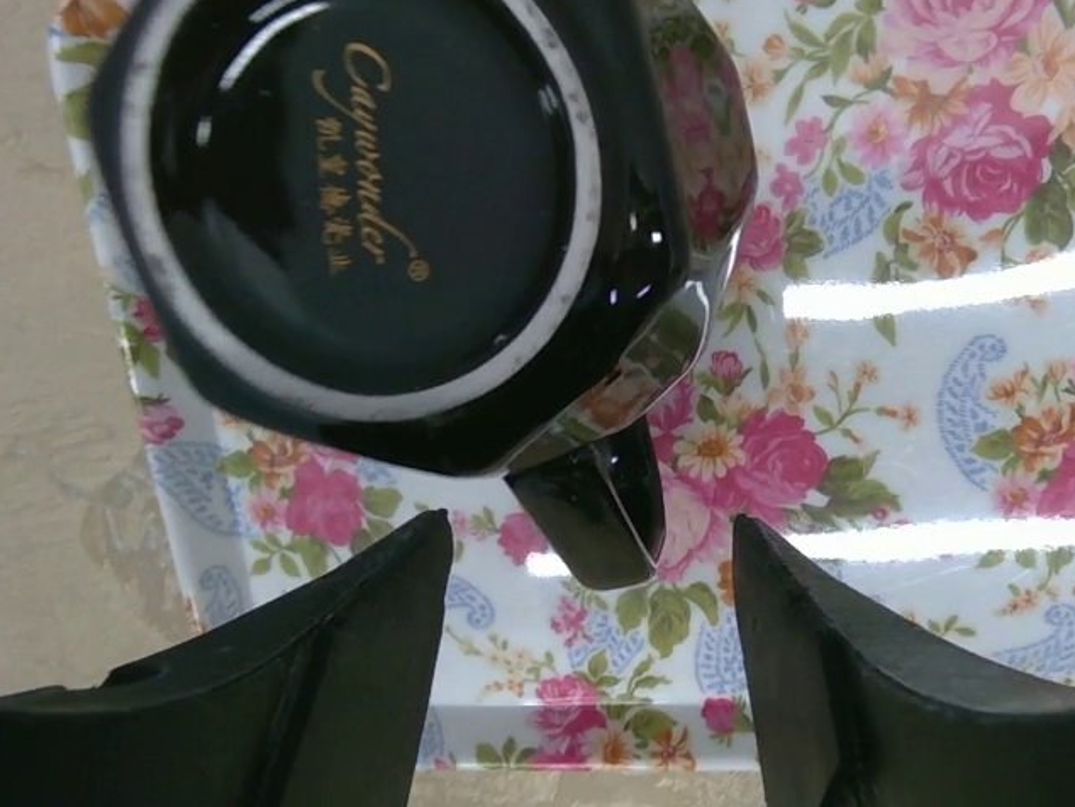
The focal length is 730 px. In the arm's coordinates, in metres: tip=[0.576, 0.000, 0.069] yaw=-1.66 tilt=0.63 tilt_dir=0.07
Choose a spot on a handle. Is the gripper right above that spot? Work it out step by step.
Handle: at (590, 494)
Where the gripper would land: (591, 526)
Gap right in the picture: about 0.004 m
Gap up in the picture: about 0.017 m
Picture right, in the arm's axes = (cos(yaw), sin(yaw)) = (cos(-1.66), sin(-1.66)) = (-0.089, -0.996)
Picture up, in the arm's axes = (-sin(yaw), cos(yaw)) = (0.996, -0.089)
Move = gap right * picture right + gap up * picture up = 0.004 * (-0.089, -0.996) + 0.017 * (0.996, -0.089) = (0.017, -0.005) m
New position = tip + move = (0.576, 0.000) + (0.017, -0.005) = (0.593, -0.005) m
Distance to move = sqrt(0.017^2 + (-0.005)^2) = 0.018 m
Lined up (within 0.02 m)? 0.018 < 0.02, so yes
